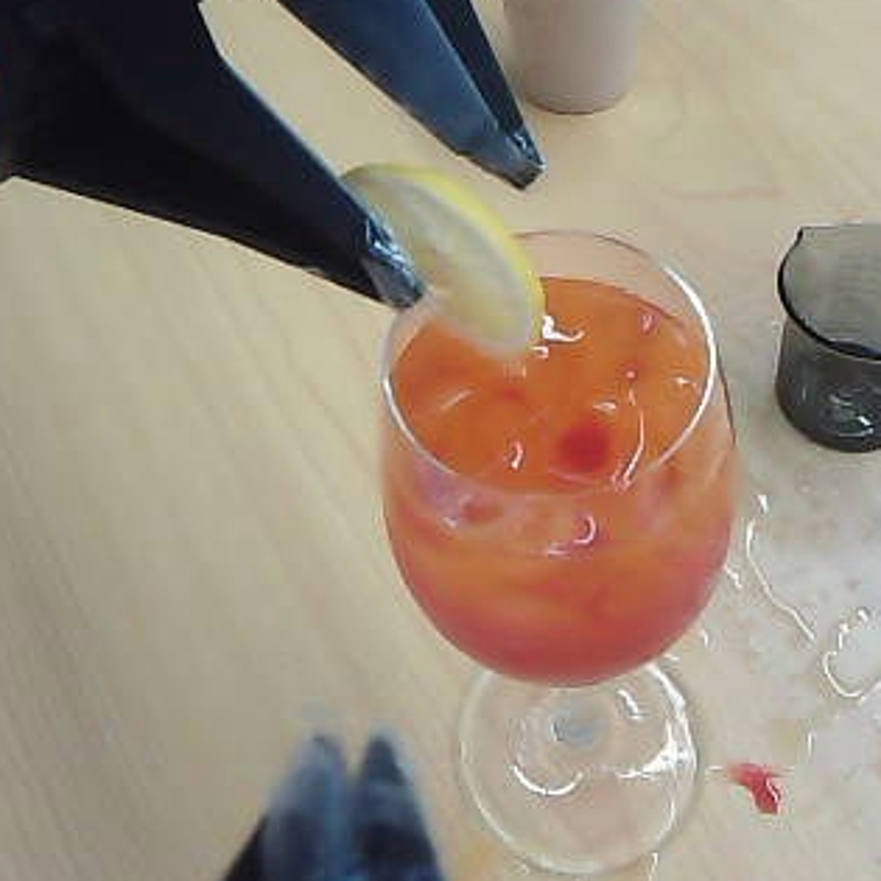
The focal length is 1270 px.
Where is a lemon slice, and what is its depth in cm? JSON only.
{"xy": [468, 255], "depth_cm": 24.7}
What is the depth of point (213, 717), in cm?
41.0
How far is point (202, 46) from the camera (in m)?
0.219
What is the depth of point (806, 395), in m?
0.444
